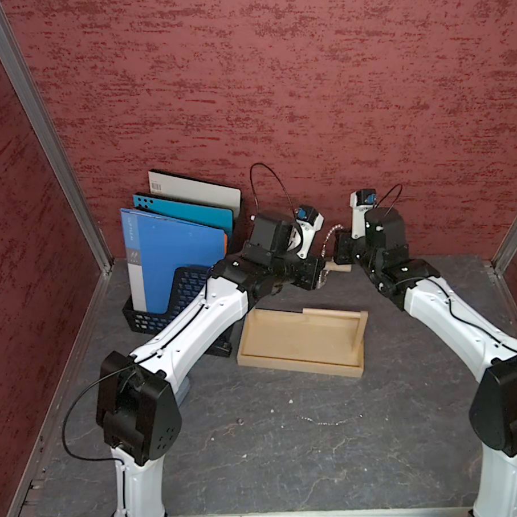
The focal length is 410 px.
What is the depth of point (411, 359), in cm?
102.4
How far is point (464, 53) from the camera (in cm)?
82.4
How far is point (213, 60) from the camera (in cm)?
82.6
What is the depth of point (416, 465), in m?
0.866
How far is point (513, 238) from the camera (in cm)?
117.2
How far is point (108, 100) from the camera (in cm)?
89.6
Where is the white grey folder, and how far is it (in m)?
(162, 184), 1.011 m
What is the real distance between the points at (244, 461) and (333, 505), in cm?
20.1
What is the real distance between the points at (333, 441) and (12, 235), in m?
0.797
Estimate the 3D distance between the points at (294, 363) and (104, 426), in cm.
53.9
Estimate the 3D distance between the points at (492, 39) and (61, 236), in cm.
105.5
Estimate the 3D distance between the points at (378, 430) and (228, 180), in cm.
69.8
